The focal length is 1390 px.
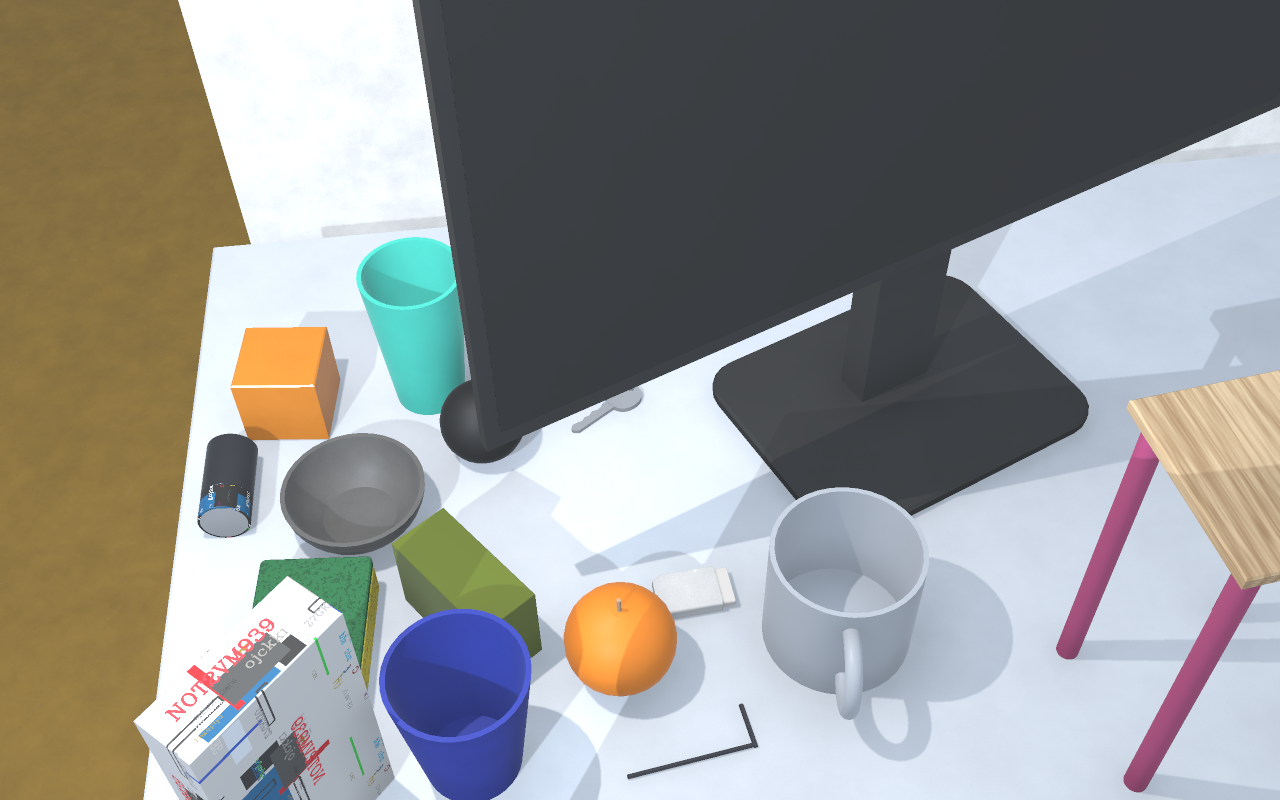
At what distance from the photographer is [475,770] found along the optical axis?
73.5 cm

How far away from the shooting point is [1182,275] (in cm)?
104.9

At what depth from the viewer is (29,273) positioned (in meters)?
2.41

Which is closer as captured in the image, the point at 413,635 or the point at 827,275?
the point at 413,635

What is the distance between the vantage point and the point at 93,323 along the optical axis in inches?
91.67

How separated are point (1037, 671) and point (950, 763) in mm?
84

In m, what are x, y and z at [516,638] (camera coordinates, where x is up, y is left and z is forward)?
(-0.126, 0.065, 0.738)

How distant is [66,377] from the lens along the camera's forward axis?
2247mm

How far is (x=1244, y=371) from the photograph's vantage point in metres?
0.98

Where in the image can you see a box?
(272, 711)

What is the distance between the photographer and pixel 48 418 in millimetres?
2190

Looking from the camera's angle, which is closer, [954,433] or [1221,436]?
[1221,436]

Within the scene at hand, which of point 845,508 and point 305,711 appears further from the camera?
point 845,508

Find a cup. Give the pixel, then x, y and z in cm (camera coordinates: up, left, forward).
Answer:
(416, 330), at (4.5, 14.3, 89.3)

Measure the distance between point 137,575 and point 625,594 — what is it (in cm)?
139.5

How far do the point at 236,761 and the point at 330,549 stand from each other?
0.23 metres

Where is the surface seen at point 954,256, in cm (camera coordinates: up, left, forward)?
(11.0, -24.1, 106.6)

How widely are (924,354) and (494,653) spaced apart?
376 millimetres

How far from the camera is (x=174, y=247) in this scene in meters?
2.45
